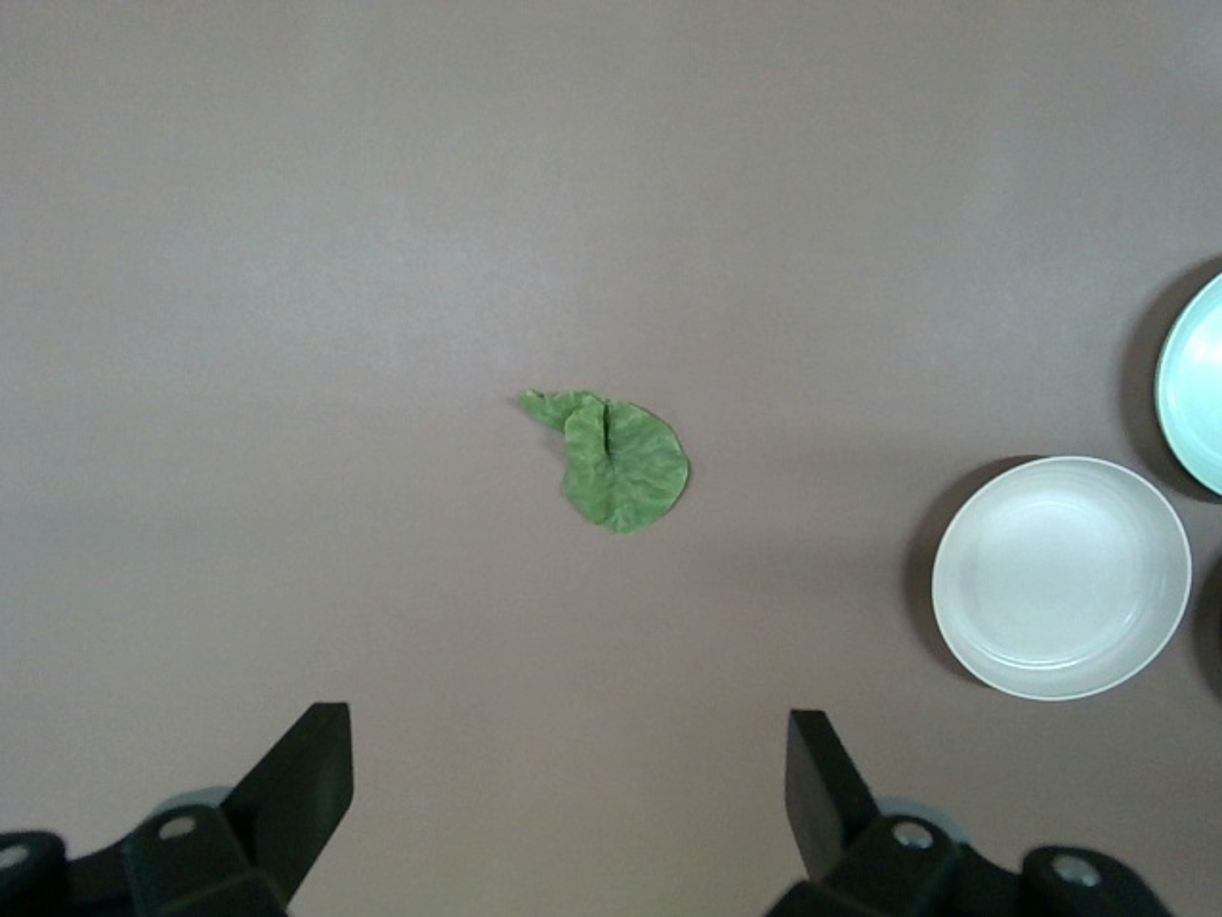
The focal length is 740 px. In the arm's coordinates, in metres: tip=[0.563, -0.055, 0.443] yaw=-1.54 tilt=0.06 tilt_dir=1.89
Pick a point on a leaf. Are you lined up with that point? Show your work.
Leaf: pixel (625, 476)
Going straight down, the gripper lands at: (634, 487)
Gap right in the picture: about -0.007 m
Gap up in the picture: about 0.008 m
Picture right, in the arm's axes = (cos(yaw), sin(yaw)) = (cos(-1.54), sin(-1.54)) = (0.031, -1.000)
Picture up, in the arm's axes = (-sin(yaw), cos(yaw)) = (1.000, 0.031)
Move = gap right * picture right + gap up * picture up = -0.007 * (0.031, -1.000) + 0.008 * (1.000, 0.031) = (0.008, 0.007) m
Target = tip + move = (0.563, -0.055) + (0.008, 0.007) = (0.571, -0.048) m
Distance to move = sqrt(0.008^2 + 0.007^2) = 0.011 m
Lined up (within 0.02 m)? 0.011 < 0.02, so yes
